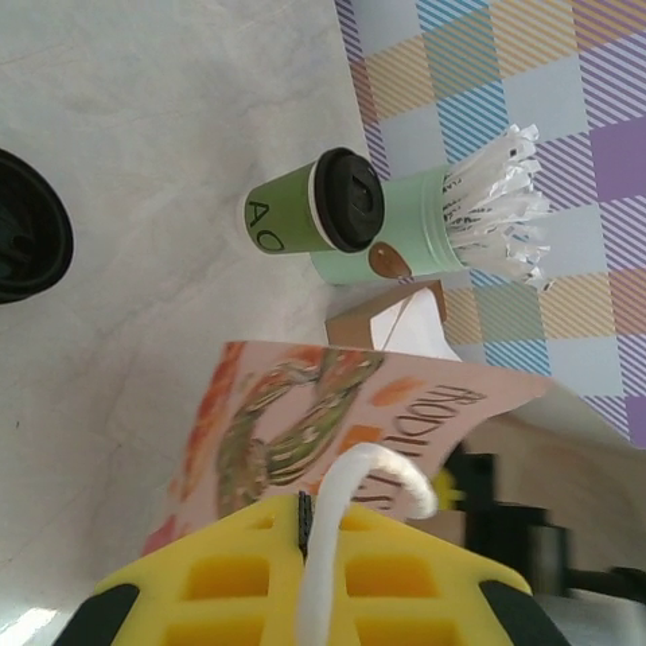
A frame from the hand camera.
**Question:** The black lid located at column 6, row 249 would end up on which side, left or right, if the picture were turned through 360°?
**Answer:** left

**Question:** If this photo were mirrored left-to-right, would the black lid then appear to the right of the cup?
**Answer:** yes

